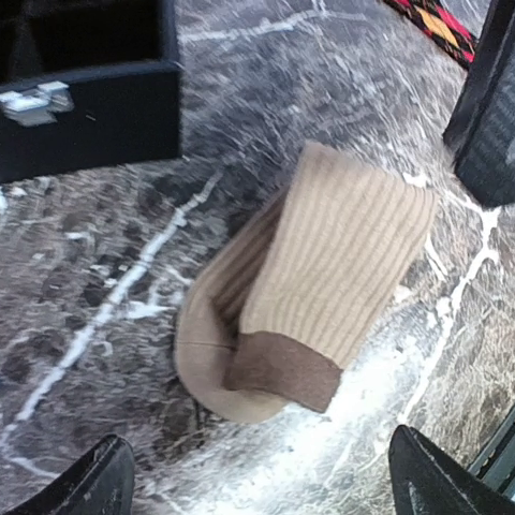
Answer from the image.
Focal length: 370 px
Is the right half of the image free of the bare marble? yes
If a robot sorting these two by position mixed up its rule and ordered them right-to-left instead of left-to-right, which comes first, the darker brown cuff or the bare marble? the darker brown cuff
